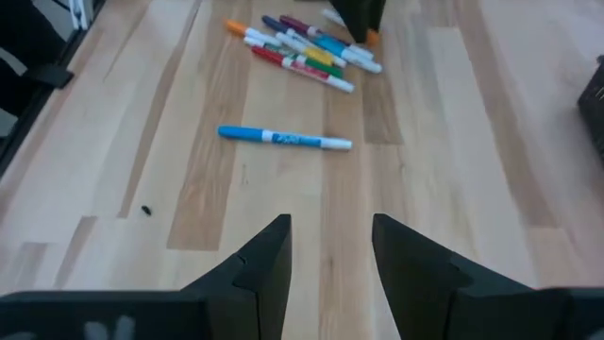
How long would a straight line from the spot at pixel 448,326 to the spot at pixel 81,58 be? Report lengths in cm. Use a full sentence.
Measured point to point, the spot at pixel 448,326 and the spot at pixel 81,58 are 48.0 centimeters apart.
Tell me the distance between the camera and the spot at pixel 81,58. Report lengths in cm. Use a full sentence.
The spot at pixel 81,58 sits 38.4 centimeters from the camera.
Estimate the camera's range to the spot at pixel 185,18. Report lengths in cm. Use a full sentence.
The estimated depth of the spot at pixel 185,18 from the camera is 41.7 centimeters.
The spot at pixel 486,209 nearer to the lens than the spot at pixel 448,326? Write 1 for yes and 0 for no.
0
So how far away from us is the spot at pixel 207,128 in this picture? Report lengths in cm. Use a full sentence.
The depth at the spot at pixel 207,128 is 32.5 centimeters.
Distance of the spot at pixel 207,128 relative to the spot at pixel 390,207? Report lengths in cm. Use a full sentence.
Measured in 3D, the distance from the spot at pixel 390,207 to the spot at pixel 207,128 is 20.2 centimeters.
